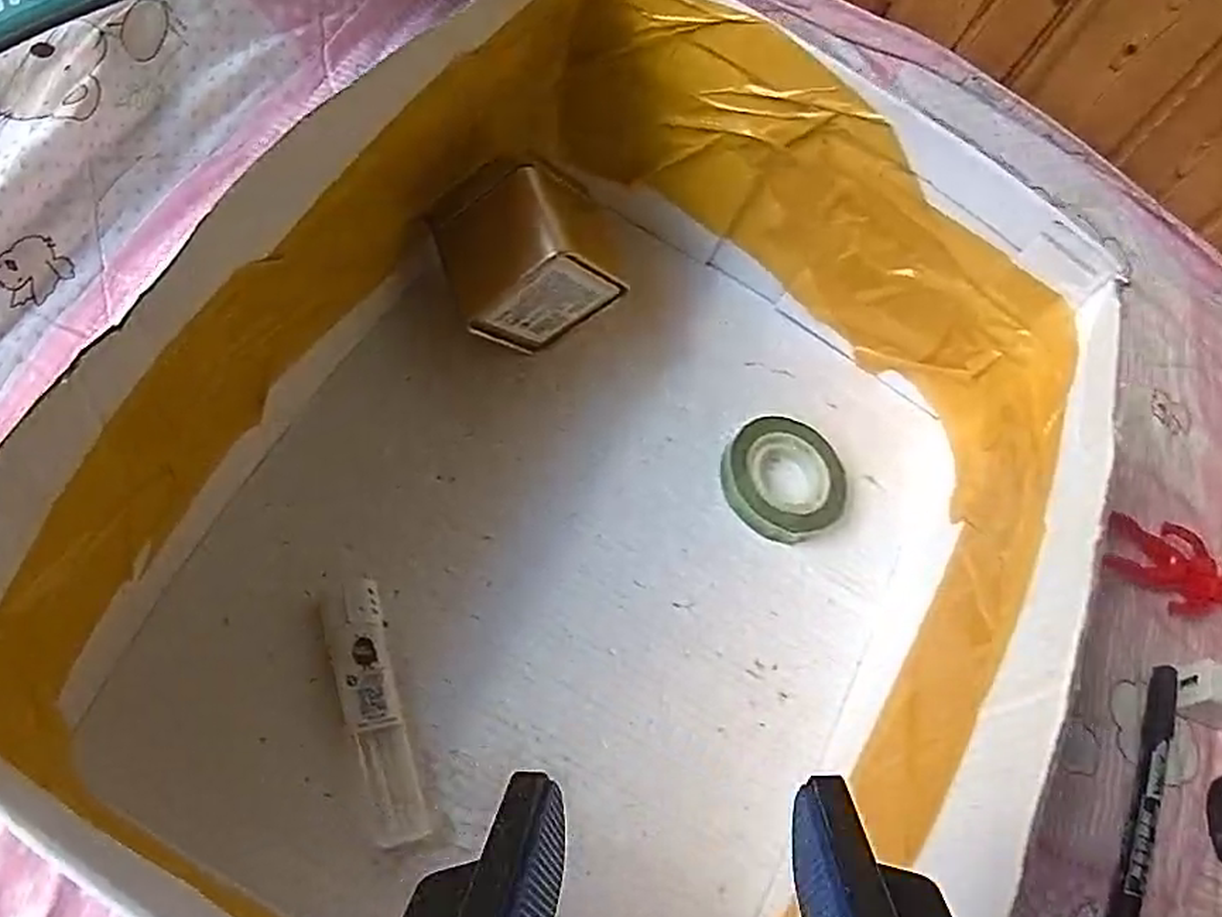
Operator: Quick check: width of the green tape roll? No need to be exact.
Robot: 5 centimeters
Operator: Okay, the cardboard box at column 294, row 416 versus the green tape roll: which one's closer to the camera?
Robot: the cardboard box
